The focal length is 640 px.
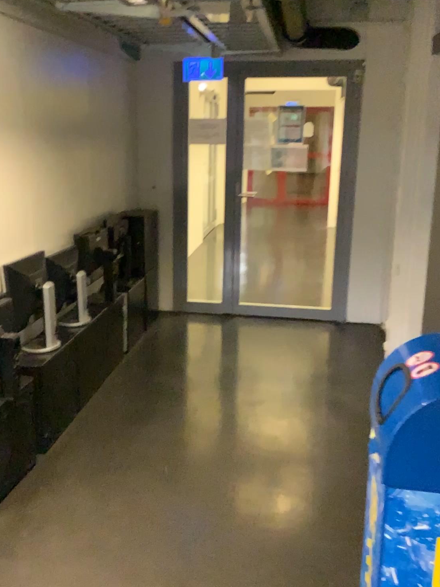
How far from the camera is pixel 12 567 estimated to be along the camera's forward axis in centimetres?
235

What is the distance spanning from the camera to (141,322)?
4962 millimetres

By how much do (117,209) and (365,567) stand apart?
367 cm

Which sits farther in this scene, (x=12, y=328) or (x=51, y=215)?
(x=51, y=215)

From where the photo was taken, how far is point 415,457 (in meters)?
1.35

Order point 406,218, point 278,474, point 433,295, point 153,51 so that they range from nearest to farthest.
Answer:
point 278,474
point 433,295
point 406,218
point 153,51

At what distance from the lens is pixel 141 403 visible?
3.73m

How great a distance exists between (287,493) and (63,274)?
1680mm

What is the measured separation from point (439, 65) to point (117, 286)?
8.09ft

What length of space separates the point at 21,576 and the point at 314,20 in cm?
371

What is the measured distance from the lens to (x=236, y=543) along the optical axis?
2.53 metres

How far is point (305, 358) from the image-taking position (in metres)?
4.52

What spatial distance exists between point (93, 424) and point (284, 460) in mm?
1044

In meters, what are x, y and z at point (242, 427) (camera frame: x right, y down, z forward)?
(0.12, 0.72, 3.49)

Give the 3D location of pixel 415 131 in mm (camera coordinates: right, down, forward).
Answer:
(1112, -920, 3646)

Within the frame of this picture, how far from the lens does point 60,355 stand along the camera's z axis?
3.40 metres

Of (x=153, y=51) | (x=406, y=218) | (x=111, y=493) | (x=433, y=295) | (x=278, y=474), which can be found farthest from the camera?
(x=153, y=51)

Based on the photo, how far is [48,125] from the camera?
11.3ft

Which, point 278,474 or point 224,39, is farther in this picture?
point 224,39

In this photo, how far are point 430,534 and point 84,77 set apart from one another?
3.43 meters

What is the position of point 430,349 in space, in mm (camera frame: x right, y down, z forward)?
(495, 131, 1532)

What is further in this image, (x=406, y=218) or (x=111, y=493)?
(x=406, y=218)

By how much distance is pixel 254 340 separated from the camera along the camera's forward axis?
490 cm
